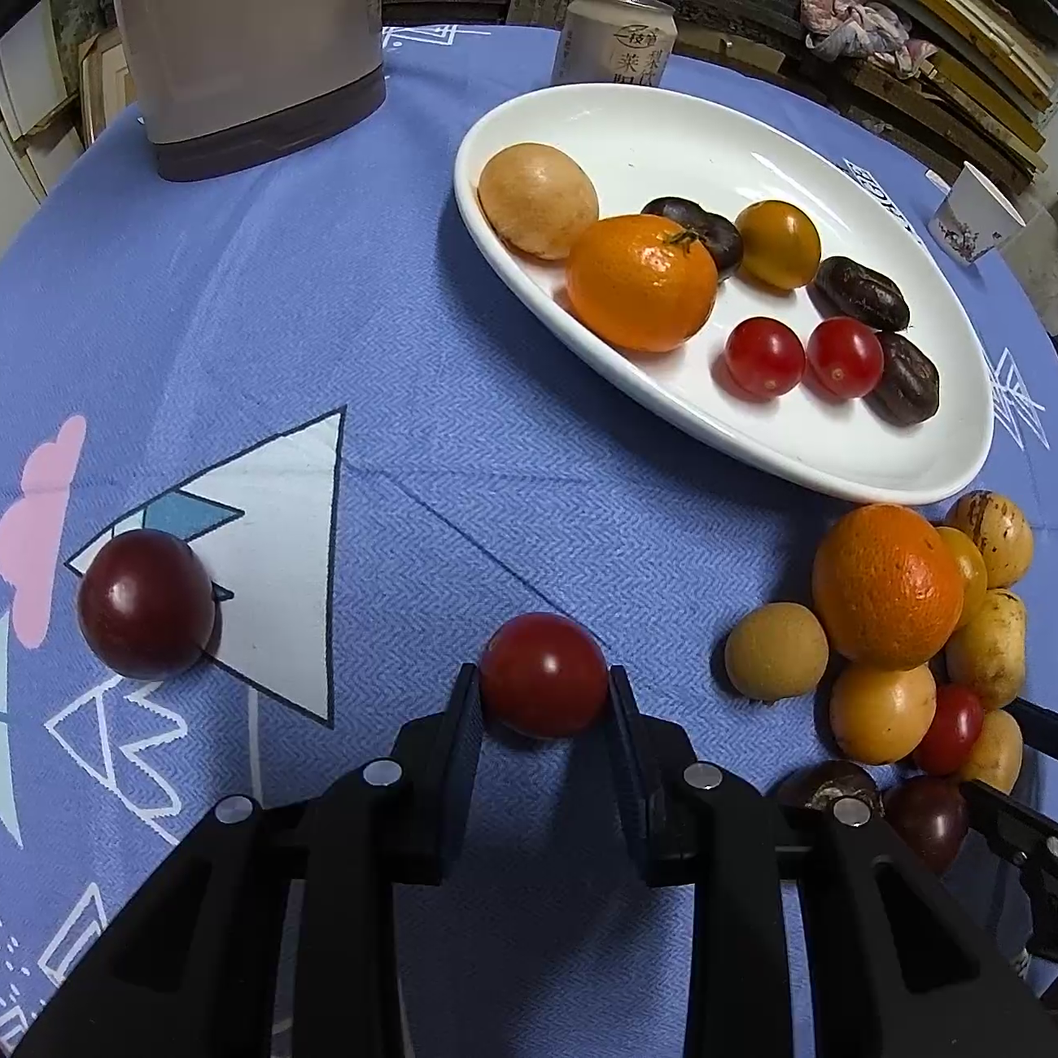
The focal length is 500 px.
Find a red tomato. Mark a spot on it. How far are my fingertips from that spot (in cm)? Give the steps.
Where the fingertips would meet: at (543, 685), depth: about 13.1 cm
Red tomato: at (544, 674), depth: about 10.5 cm
Ahead = object depth - fingertip depth = 10.5 - 13.1 = -2.6 cm
Right of the fingertips: about 0.0 cm
Down from the fingertips: about -0.9 cm
Total distance = sqrt(ahead^2 + right^2 + down^2) = sqrt((-2.6)^2 + 0.0^2 + (-0.9)^2) = 2.8 cm
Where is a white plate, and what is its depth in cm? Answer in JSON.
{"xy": [644, 145], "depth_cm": 19.8}
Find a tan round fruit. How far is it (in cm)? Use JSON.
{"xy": [775, 655], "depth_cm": 11.8}
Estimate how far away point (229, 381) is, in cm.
13.9
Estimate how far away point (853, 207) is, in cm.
20.1
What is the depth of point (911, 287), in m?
0.193
